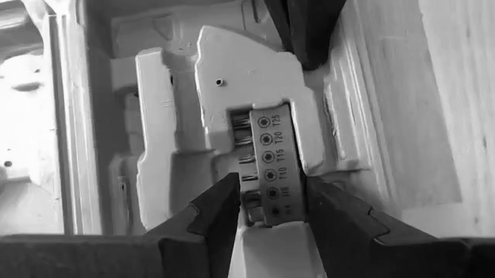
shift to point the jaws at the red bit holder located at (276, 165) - right: 0 centimetres; up: 1 centimetre
